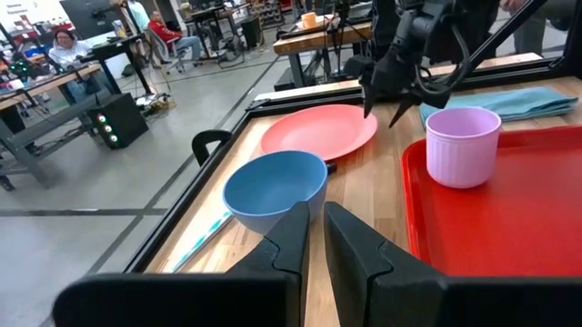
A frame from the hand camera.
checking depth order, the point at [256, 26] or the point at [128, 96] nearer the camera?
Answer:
point at [128, 96]
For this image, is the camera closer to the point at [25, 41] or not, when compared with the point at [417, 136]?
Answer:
Nope
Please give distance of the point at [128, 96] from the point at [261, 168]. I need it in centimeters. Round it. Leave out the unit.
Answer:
357
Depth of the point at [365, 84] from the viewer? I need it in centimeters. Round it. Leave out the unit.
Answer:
54
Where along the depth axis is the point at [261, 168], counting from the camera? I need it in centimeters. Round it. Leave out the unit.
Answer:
47
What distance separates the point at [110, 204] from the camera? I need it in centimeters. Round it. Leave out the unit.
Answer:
233
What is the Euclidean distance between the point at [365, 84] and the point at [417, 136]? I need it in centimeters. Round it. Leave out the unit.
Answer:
14
